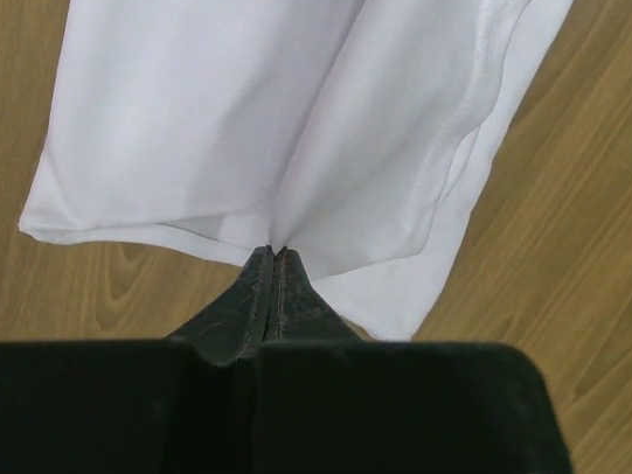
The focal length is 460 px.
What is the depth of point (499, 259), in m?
0.247
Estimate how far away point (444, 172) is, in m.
0.201
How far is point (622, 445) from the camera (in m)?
0.299
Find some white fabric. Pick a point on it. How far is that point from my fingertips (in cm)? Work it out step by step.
Where the fingertips would meet: pixel (277, 256), depth ≈ 14.9 cm
White fabric: pixel (306, 85), depth ≈ 21.3 cm
Forward = object depth - fingertip depth = 21.3 - 14.9 = 6.4 cm
Right of the fingertips ≈ 1.1 cm
Down from the fingertips ≈ -7.2 cm
Straight-line distance = √(forward² + right² + down²) = √(6.4² + 1.1² + (-7.2)²) = 9.7 cm
